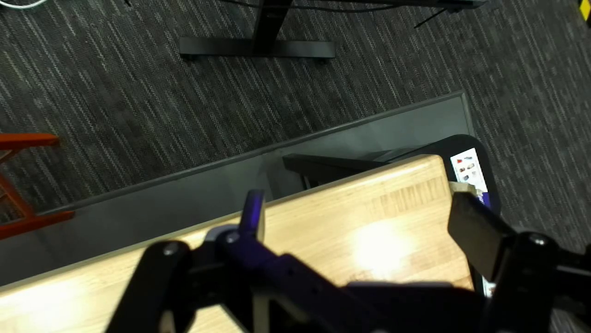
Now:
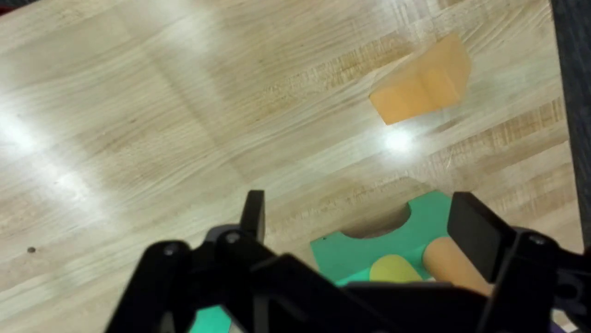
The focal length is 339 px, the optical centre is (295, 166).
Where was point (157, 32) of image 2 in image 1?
hidden
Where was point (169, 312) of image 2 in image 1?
on the gripper
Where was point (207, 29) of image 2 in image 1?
hidden
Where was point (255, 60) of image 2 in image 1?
hidden
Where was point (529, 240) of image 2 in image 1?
on the gripper
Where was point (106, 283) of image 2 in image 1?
out of view
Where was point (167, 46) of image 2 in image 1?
hidden
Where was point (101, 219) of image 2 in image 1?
out of view
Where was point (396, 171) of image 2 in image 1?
out of view
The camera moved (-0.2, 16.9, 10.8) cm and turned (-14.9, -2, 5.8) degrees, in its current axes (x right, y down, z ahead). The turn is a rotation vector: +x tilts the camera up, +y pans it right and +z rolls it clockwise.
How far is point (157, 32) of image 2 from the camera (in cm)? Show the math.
Same point in image 1: hidden, so can't triangulate
Estimated depth: about 29.6 cm
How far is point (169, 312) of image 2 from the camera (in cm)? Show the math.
Same point in image 1: it moves with the camera, so can't triangulate
Estimated depth: about 8.2 cm
